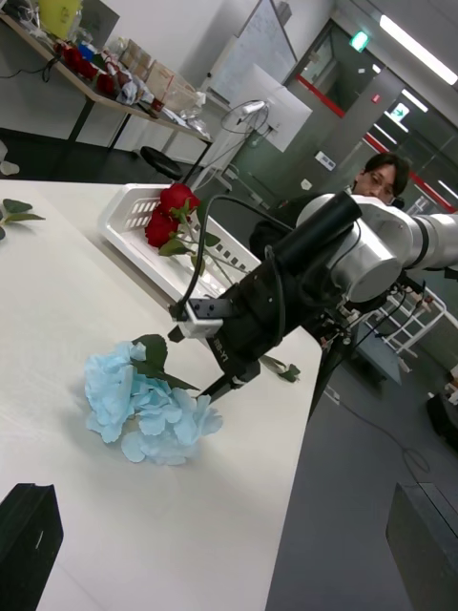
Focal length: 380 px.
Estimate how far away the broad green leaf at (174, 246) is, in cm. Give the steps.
Physical span ≈ 5.8 cm
Edge pixels: (160, 249), (185, 245)
Span in pixels = √((185 - 160)² + (249 - 245)²) = 25 px
Depth = focal length · physical span / span in pixels = 380 · 5.8 / 25 = 88.2 cm
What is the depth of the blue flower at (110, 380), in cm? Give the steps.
Physical span ≈ 10.4 cm
Edge pixels: (100, 433), (118, 344)
Span in pixels = √((118 - 100)² + (433 - 344)²) = 91 px
Depth = focal length · physical span / span in pixels = 380 · 10.4 / 91 = 43.4 cm
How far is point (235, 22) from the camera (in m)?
3.571
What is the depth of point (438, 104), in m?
4.441
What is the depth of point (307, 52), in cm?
491.7
